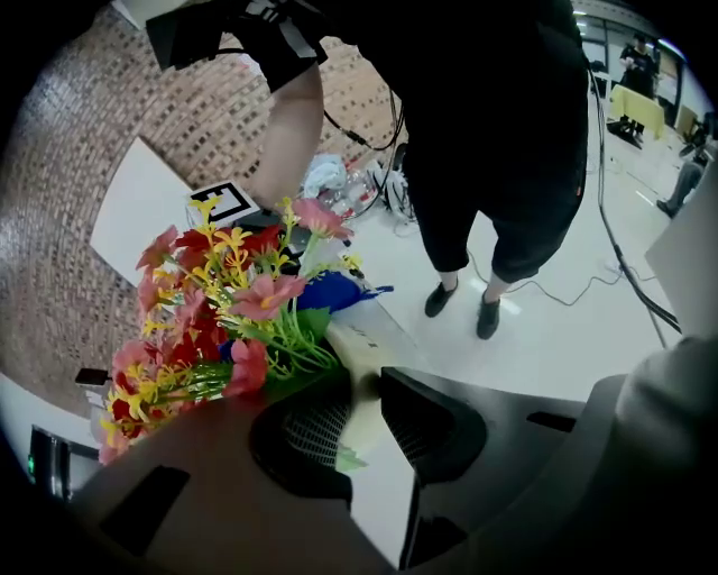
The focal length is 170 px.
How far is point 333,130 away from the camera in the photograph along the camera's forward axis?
1111 millimetres

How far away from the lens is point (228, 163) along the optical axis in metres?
0.847

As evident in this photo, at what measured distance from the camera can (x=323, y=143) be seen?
1136 mm

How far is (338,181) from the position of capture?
1170 millimetres

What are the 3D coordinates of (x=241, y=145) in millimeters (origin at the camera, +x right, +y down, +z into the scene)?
(-852, -984, 830)

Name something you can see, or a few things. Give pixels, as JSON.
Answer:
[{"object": "cream flower pot", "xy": [359, 343]}]

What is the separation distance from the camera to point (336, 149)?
1220mm

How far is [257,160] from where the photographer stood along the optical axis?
960 mm

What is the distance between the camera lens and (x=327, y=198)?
1275 mm

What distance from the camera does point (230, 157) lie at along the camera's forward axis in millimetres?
834
